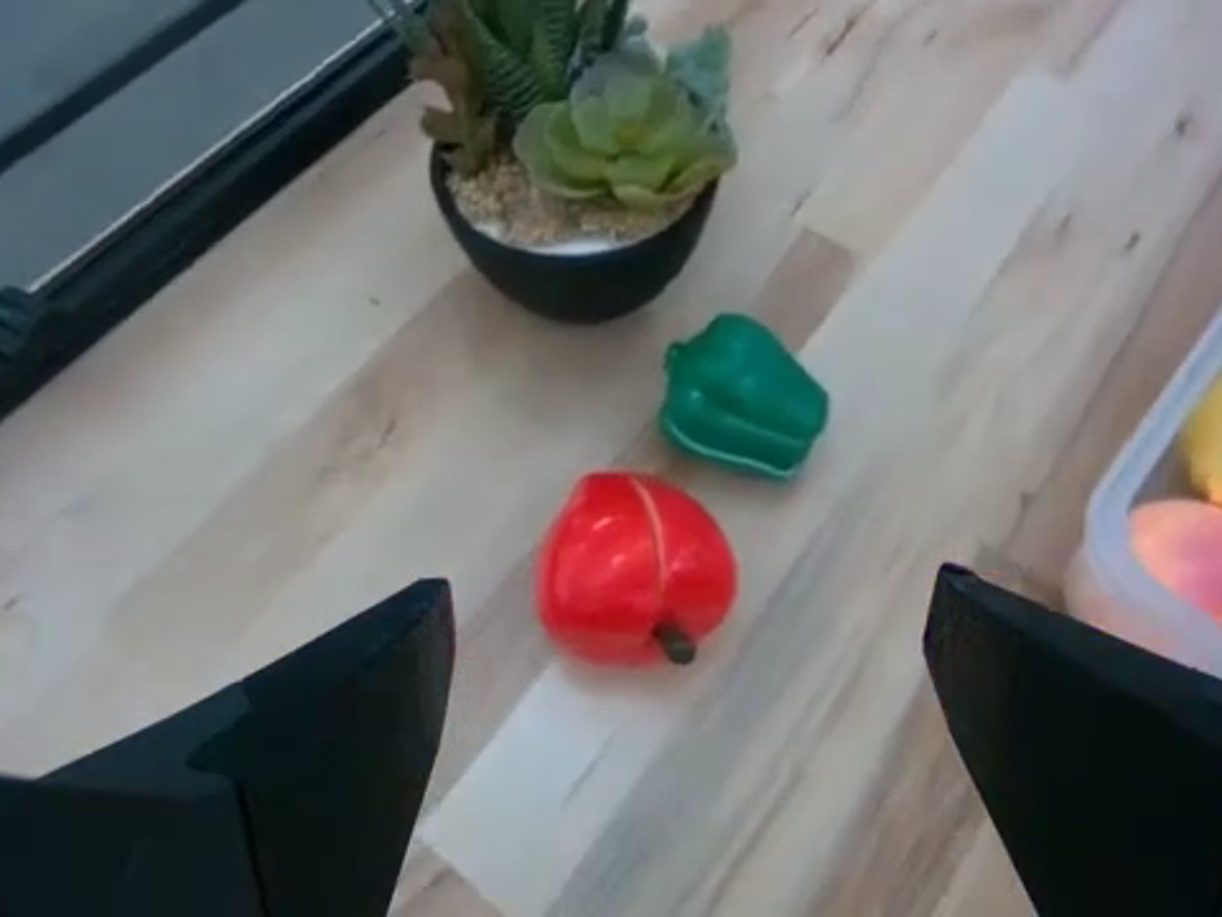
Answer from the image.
Query: depth of the red toy fruit
Answer in a sentence.
Result: It's 9.0 in away.
Query: Measure the width of the red toy fruit from the image. Tell me briefly.
Result: Close to 2.2 in.
Query: I'm about to grab the dark green toy pepper. How wide is it? Answer in a sentence.
Result: I'd estimate 2.2 in.
Query: Please determine how far apart the red toy fruit located at [640, 561] and the dark green toy pepper located at [747, 393] are. Tell me briefly.
Result: Roughly 2.8 in in a straight line.
